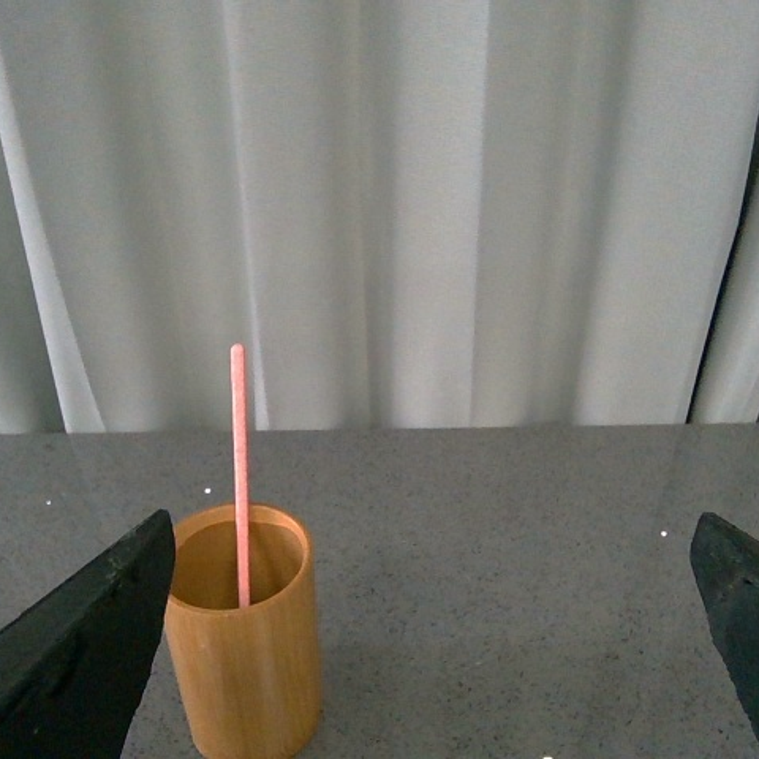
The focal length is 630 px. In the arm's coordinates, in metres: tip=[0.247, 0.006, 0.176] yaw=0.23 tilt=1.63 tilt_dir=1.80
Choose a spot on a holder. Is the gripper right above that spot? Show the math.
Holder: pixel (244, 653)
Spot straight below the gripper: below the picture
Gap right in the picture ≈ -0.073 m
Gap up in the picture ≈ 0.129 m
Picture right, in the arm's axes = (cos(yaw), sin(yaw)) = (cos(0.23), sin(0.23)) = (0.974, 0.228)
Picture up, in the arm's axes = (-sin(yaw), cos(yaw)) = (-0.228, 0.974)
Move = gap right × picture right + gap up × picture up = -0.073 × (0.974, 0.228) + 0.129 × (-0.228, 0.974) = (-0.101, 0.109) m
Goal = tip + move = (0.247, 0.006) + (-0.101, 0.109) = (0.146, 0.115) m
Length of the move = √((-0.101)² + 0.109²) = 0.149 m
Lined up (within 0.02 m)? 0.149 ≥ 0.02, so no
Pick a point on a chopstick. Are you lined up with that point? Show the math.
Chopstick: pixel (241, 473)
Spot straight below the gripper: below the picture
Gap right in the picture ≈ -0.081 m
Gap up in the picture ≈ 0.199 m
Picture right, in the arm's axes = (cos(yaw), sin(yaw)) = (cos(0.23), sin(0.23)) = (0.974, 0.228)
Picture up, in the arm's axes = (-sin(yaw), cos(yaw)) = (-0.228, 0.974)
Move = gap right × picture right + gap up × picture up = -0.081 × (0.974, 0.228) + 0.199 × (-0.228, 0.974) = (-0.124, 0.175) m
Goal = tip + move = (0.247, 0.006) + (-0.124, 0.175) = (0.123, 0.181) m
Length of the move = √((-0.124)² + 0.175²) = 0.214 m
Lined up (within 0.02 m)? 0.214 ≥ 0.02, so no
